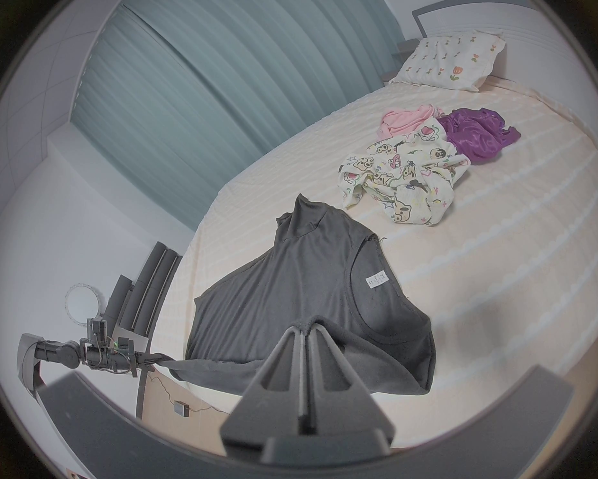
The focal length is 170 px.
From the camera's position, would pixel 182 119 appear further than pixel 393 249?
Yes

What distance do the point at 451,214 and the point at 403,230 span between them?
3.71 inches

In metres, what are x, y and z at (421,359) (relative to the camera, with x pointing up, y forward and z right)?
(-0.148, 0.149, 0.152)

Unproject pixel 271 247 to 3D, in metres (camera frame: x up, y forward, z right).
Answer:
(-0.021, 0.447, -0.073)

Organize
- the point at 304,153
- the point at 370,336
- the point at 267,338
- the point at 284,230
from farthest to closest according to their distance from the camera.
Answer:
the point at 304,153 > the point at 284,230 > the point at 267,338 > the point at 370,336

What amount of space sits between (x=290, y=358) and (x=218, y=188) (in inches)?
86.08

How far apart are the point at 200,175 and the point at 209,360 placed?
6.694ft

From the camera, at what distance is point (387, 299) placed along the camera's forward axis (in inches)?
8.66

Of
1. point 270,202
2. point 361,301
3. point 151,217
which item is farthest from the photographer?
point 151,217

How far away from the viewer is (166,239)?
6.701ft

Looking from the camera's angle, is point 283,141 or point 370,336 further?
point 283,141

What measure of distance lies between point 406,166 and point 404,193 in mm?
87

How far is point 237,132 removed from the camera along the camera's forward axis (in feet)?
4.551

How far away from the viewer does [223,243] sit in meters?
0.674

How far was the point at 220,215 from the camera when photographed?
3.132ft

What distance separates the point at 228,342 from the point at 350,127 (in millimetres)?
907

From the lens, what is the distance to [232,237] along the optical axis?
0.653 meters

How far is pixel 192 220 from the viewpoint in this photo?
7.656ft

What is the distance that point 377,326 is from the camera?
203 mm

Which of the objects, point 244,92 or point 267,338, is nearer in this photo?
point 267,338

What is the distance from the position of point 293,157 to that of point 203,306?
30.18 inches

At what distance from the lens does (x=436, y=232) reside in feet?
0.756

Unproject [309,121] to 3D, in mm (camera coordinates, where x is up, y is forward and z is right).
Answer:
(1055, 1312, 94)
